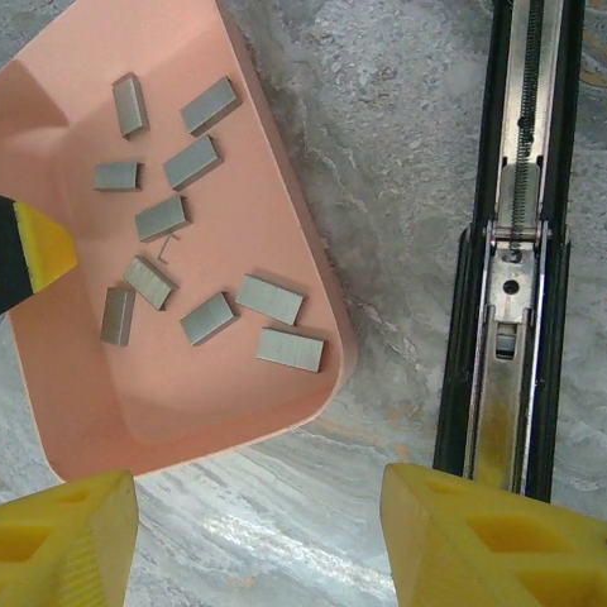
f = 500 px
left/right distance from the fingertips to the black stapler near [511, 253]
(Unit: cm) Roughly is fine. About 7 cm to the right, I think.
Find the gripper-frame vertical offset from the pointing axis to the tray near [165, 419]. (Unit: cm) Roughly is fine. Shift 7 cm down.
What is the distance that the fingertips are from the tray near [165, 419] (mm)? roughly 132 mm
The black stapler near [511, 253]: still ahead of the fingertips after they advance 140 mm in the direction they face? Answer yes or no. no
